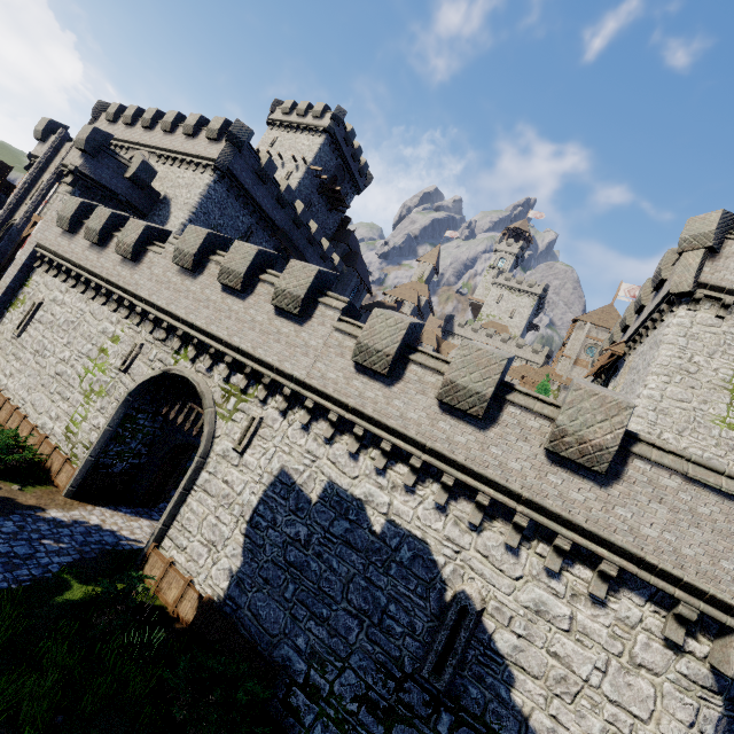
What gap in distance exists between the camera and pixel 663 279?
19188 mm

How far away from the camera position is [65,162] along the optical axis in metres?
26.9

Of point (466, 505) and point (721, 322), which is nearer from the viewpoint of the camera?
point (466, 505)

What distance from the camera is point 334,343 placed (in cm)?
1237

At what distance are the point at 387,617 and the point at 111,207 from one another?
105 feet

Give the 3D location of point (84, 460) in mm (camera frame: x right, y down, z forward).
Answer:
(-11410, 3773, 14812)

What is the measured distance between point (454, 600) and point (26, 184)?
39304 millimetres

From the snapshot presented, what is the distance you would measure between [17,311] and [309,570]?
21765 millimetres

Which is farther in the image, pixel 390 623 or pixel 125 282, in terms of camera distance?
pixel 125 282

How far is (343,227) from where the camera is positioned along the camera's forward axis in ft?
176

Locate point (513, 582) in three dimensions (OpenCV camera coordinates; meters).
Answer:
(3.65, 5.37, 9.17)

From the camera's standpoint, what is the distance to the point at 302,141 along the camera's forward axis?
146ft

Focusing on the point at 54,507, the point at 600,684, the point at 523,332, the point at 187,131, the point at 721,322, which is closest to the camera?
the point at 600,684

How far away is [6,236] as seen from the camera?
2623 cm

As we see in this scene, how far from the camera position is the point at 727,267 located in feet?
52.3

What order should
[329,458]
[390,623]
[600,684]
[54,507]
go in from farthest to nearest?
[54,507] → [329,458] → [390,623] → [600,684]

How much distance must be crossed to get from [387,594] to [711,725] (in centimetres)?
705

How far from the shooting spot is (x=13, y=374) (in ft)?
60.8

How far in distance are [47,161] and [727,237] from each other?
43808 millimetres

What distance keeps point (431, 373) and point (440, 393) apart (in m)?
0.85

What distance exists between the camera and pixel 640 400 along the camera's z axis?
16.1 meters

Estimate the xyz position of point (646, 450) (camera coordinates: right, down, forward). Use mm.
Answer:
(6599, 1965, 8672)

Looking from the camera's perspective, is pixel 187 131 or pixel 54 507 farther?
pixel 187 131
